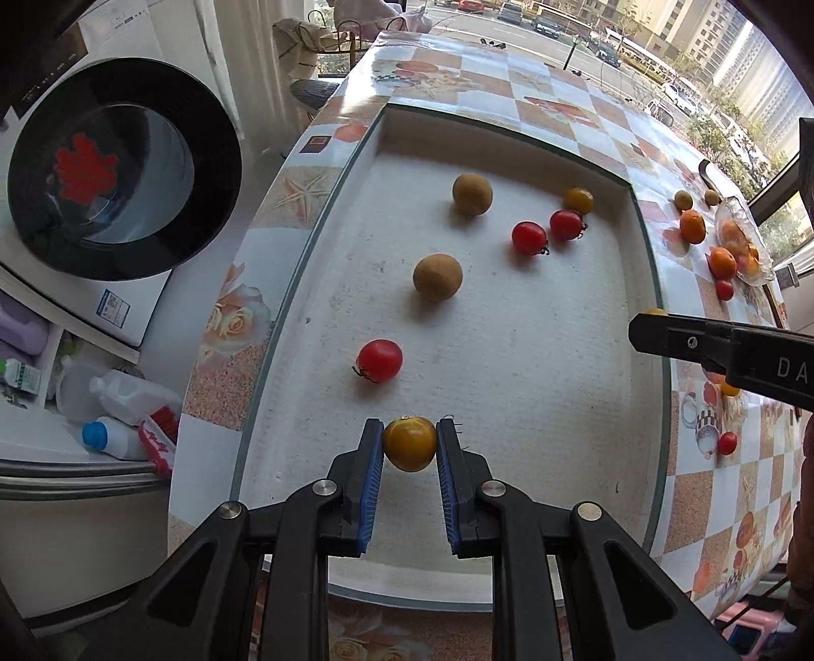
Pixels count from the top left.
**Question:** The yellow tomato at [411, 441] or the tray at [532, 363]: which one is farther away from the camera?
[a] the tray [b] the yellow tomato
**Answer:** a

**Question:** How wide is the red tomato at [380, 359], for grasping purposes? A rough figure will do.
**Answer:** 2 cm

**Question:** Where along the depth axis is the red tomato at [380, 359], counting from the camera?
[a] 21 cm [b] 14 cm
**Answer:** b

